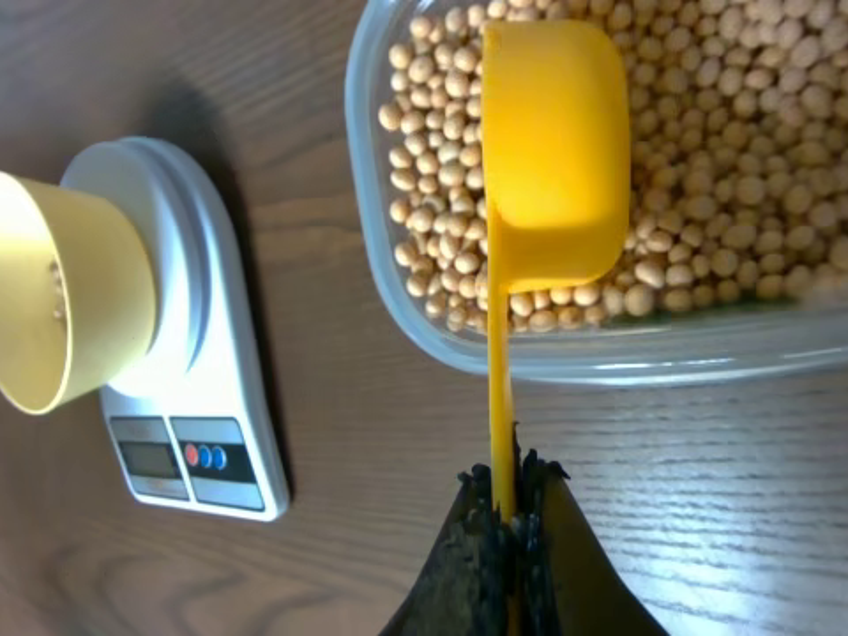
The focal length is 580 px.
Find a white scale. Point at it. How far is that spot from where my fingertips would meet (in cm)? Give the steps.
Where the fingertips would meet: at (494, 525), depth ≈ 9.5 cm
White scale: at (186, 412), depth ≈ 32.2 cm
Forward = object depth - fingertip depth = 32.2 - 9.5 = 22.7 cm
Right of the fingertips ≈ -17.5 cm
Down from the fingertips ≈ 2.0 cm
Distance = sqrt(forward^2 + right^2 + down^2) = sqrt(22.7^2 + (-17.5)^2 + 2.0^2) = 28.7 cm
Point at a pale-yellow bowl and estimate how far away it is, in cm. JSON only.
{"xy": [20, 235], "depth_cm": 30.5}
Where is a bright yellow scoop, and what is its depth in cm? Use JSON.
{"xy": [555, 78], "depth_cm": 11.7}
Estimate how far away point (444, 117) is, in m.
0.157
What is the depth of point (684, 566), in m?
0.207
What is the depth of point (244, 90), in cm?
29.7
